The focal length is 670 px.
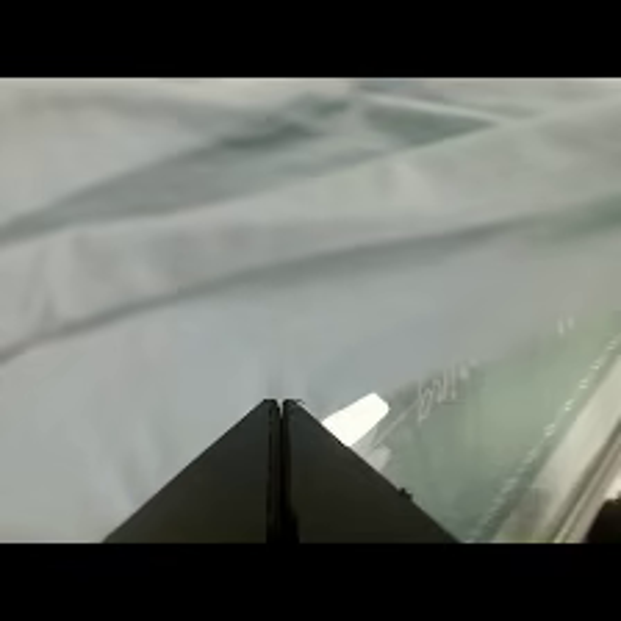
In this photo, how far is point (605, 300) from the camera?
23.01 inches

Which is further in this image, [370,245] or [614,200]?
[614,200]

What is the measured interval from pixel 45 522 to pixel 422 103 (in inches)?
13.04

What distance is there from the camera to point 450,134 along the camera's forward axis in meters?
0.447

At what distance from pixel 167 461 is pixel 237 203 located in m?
0.129

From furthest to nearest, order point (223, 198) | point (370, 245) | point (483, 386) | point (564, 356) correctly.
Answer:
point (564, 356) → point (483, 386) → point (370, 245) → point (223, 198)

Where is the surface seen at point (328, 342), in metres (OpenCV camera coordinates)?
(0.022, 0.012, 0.367)

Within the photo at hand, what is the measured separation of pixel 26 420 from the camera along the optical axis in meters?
0.258

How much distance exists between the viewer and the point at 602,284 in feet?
1.909

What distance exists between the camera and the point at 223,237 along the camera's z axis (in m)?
0.324

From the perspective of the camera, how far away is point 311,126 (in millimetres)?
368

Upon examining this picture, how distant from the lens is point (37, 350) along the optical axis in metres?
0.262

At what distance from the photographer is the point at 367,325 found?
38.9 cm

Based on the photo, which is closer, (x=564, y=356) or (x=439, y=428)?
(x=439, y=428)

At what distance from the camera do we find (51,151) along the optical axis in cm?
26.9

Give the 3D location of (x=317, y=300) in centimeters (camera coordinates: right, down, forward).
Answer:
(1.5, -1.1, 36.3)

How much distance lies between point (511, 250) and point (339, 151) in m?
0.180

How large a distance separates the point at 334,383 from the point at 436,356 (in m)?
0.096

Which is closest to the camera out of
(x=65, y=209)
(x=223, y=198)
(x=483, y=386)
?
(x=65, y=209)

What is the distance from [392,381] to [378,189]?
0.116m

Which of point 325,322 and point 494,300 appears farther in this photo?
point 494,300

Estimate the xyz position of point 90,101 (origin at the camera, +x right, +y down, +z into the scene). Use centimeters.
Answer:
(-8.4, -9.3, 28.0)
